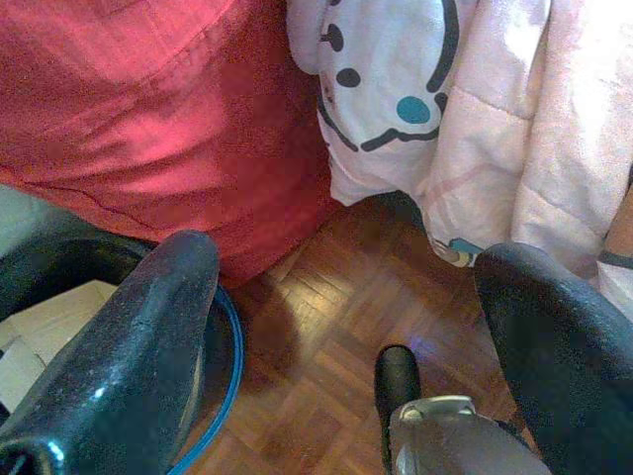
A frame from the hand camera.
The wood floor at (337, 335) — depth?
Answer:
Depth: 0.670 m.
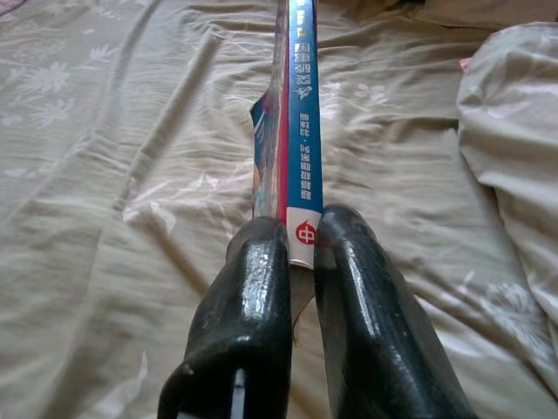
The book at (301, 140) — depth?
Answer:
Depth: 0.118 m.
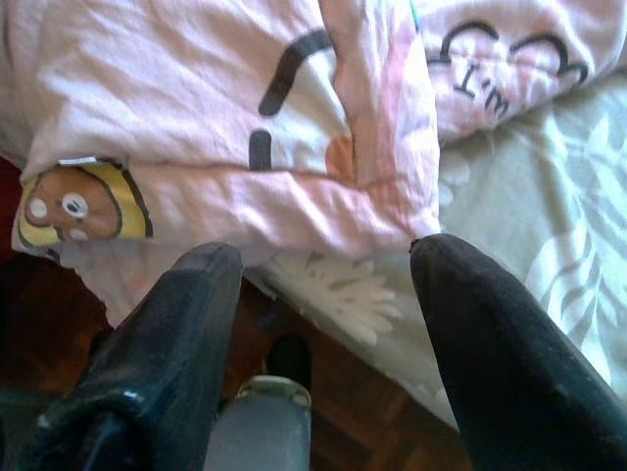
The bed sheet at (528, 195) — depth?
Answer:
Depth: 0.265 m.
